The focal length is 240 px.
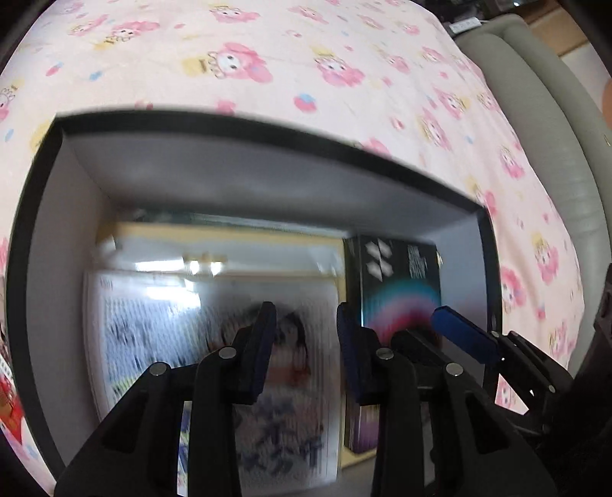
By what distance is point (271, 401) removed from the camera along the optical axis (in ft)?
0.433

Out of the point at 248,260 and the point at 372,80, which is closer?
the point at 248,260

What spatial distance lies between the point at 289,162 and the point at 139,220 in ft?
0.384

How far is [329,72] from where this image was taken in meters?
0.265

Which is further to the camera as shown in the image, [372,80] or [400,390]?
[372,80]

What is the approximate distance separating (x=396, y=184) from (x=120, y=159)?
178 millimetres

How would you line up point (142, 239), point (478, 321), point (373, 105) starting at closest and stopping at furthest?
point (142, 239)
point (478, 321)
point (373, 105)

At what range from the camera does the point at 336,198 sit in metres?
0.165

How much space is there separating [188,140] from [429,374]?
0.150 meters

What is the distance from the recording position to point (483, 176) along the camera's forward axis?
347 millimetres

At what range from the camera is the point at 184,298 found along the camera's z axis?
132mm

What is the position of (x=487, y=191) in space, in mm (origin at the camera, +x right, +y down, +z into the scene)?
(351, -113, 342)

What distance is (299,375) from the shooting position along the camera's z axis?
0.143 meters

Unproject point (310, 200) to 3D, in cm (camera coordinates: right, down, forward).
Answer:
(0.5, -3.6, 16.8)

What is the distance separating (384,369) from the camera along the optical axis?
0.071 m

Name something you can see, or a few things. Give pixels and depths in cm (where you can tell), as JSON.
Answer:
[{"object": "grey padded headboard", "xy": [555, 134]}, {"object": "black open box", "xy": [268, 130], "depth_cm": 10.6}, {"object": "clear cartoon-print packet", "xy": [161, 337]}]

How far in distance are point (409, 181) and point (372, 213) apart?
4.7 centimetres

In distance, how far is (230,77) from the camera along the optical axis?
0.200 m
